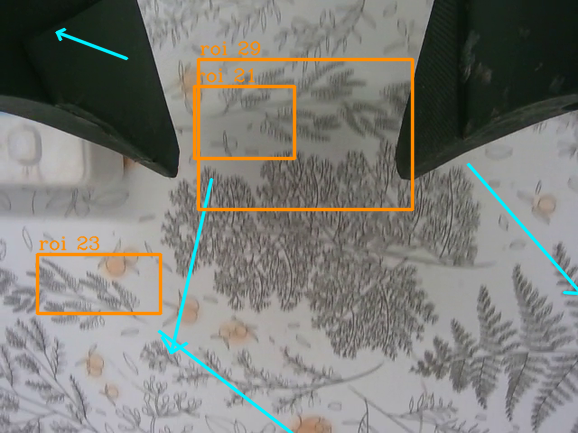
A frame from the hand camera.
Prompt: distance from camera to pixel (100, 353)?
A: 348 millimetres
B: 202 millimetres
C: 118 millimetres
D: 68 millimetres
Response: B

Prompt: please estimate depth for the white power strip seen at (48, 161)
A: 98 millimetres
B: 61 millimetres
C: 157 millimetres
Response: C

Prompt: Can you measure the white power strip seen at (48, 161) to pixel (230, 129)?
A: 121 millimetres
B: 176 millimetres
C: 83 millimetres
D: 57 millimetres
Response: C

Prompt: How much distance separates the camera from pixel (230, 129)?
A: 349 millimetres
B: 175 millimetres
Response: B

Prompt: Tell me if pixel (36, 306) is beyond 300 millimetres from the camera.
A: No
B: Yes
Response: A

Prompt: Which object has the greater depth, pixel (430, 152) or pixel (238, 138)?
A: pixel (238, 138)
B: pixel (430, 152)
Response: A

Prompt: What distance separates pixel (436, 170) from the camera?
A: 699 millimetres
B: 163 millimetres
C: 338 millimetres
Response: B

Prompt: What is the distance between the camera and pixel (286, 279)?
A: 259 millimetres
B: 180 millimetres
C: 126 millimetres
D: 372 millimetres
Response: B

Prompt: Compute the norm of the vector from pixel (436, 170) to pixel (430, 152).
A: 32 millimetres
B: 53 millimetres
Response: B

